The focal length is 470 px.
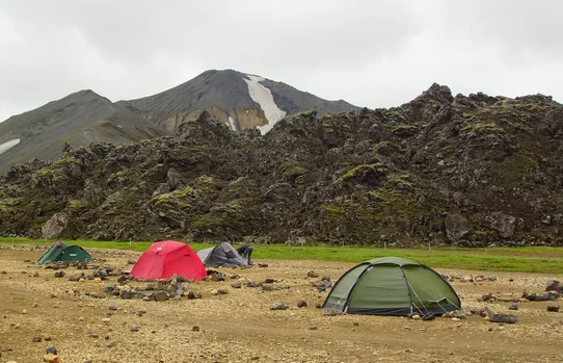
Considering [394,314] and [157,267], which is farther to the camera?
[157,267]

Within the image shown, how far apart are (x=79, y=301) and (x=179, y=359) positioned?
1146 centimetres

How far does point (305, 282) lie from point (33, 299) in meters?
15.6

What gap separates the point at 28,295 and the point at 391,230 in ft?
207

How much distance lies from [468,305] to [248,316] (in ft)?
33.7

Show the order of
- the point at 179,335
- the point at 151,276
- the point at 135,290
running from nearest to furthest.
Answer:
the point at 179,335, the point at 135,290, the point at 151,276

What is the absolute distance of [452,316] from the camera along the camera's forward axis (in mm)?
18299

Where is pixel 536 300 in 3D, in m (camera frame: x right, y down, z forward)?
(12.58, 5.85, 22.70)

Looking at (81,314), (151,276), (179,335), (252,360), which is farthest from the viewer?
(151,276)

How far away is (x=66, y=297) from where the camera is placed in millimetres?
22725

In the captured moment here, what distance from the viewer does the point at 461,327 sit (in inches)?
657

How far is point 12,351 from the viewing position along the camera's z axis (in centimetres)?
1294

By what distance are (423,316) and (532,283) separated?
626 inches

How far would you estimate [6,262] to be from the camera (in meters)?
44.0

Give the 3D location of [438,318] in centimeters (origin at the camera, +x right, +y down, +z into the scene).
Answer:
(624, 545, 1831)

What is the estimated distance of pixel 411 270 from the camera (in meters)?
19.6

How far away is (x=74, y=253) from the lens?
142 feet

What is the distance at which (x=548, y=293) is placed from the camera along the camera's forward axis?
23.4 m

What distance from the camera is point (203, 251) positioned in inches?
1674

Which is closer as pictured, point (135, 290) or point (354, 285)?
point (354, 285)

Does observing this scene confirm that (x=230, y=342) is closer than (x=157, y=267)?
Yes

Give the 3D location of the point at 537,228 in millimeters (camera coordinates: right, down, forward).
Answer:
(42252, 7738, 76021)

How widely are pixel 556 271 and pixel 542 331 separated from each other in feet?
87.0
